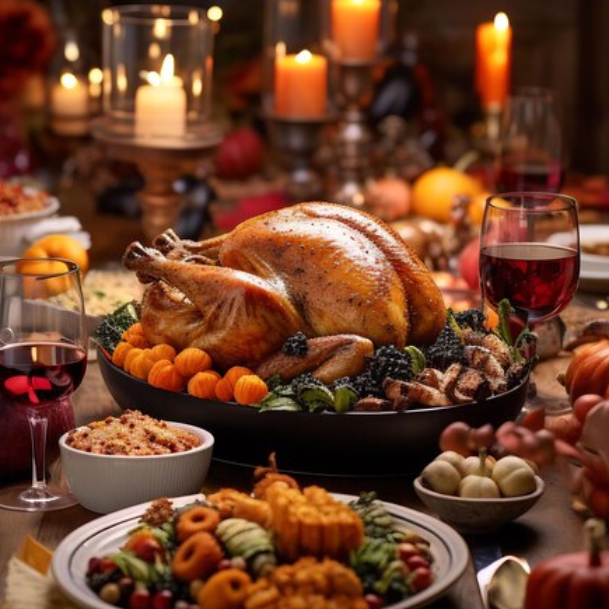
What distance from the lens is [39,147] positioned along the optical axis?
415 cm

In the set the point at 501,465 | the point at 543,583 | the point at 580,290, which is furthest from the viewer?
the point at 580,290

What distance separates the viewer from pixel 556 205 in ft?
6.75

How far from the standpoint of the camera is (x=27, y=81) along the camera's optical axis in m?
4.19

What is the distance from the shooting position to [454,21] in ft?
17.0

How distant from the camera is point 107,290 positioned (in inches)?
105

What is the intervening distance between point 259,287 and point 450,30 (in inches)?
137

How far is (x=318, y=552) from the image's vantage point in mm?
1409

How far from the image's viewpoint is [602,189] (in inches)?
147

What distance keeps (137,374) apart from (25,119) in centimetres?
253

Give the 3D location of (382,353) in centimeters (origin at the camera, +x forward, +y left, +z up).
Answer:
(185, -10, -6)

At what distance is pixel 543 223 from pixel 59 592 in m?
0.91

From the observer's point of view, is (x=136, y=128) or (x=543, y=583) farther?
(x=136, y=128)

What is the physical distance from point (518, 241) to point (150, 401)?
1.84 ft

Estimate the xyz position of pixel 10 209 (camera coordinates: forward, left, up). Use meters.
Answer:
(2.95, 0.60, 0.20)

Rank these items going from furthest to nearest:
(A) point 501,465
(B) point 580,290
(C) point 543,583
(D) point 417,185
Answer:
(D) point 417,185, (B) point 580,290, (A) point 501,465, (C) point 543,583

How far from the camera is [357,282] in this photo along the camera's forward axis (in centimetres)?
191

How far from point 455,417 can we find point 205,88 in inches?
66.6

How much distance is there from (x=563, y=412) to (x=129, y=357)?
2.07 feet

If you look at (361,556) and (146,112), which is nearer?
(361,556)

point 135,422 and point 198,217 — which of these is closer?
point 135,422

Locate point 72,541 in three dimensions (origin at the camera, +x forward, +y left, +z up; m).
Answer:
(1.49, 0.24, -0.24)

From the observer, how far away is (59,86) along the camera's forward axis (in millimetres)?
3947
